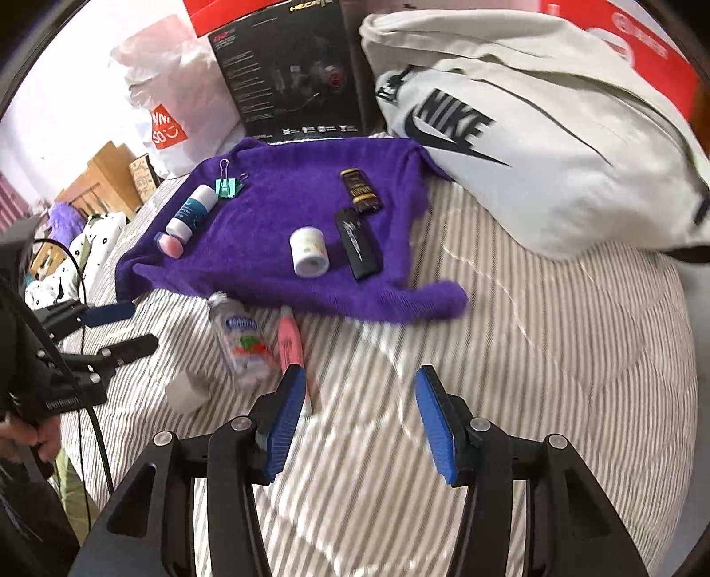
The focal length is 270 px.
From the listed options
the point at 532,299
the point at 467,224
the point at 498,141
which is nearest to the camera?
the point at 498,141

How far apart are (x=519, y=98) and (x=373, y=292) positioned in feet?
0.625

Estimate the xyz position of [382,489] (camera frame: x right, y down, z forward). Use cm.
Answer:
(1.4, 12.0, 14.5)

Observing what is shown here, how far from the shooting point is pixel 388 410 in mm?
172

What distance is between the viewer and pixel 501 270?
8.30 inches

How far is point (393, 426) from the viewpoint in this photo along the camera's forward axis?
16.6cm

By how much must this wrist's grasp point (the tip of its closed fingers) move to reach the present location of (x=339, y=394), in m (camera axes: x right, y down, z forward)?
(-0.016, 0.028, 0.053)

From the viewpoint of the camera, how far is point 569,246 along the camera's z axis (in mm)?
181

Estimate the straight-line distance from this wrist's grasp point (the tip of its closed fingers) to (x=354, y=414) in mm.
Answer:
60

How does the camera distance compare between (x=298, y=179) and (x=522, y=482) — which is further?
(x=298, y=179)

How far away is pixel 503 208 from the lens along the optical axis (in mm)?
209

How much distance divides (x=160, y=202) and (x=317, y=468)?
1.661 ft

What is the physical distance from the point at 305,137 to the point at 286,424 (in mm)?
421

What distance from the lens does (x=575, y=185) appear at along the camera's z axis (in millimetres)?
130

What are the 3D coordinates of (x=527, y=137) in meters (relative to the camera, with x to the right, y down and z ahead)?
(0.121, -0.120, 0.145)

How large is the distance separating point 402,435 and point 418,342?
67 millimetres

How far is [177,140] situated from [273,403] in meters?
0.464

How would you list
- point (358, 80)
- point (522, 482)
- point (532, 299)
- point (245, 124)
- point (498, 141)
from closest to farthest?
point (522, 482) < point (498, 141) < point (532, 299) < point (358, 80) < point (245, 124)

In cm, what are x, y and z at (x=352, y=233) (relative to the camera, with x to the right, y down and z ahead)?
(-0.7, -5.9, 23.2)

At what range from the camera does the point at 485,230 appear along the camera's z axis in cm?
23.4

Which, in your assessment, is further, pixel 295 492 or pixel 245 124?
pixel 245 124

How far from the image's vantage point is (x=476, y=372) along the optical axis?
0.174 metres

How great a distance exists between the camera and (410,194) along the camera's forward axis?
21.9 centimetres

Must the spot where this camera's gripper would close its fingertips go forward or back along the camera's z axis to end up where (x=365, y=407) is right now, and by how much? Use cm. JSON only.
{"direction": "forward", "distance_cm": 4.5}

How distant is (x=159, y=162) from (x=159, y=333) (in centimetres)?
36.8

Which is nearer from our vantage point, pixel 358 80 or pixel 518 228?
pixel 518 228

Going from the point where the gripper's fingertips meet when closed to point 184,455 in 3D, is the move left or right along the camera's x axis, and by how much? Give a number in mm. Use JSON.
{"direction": "left", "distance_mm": 56}
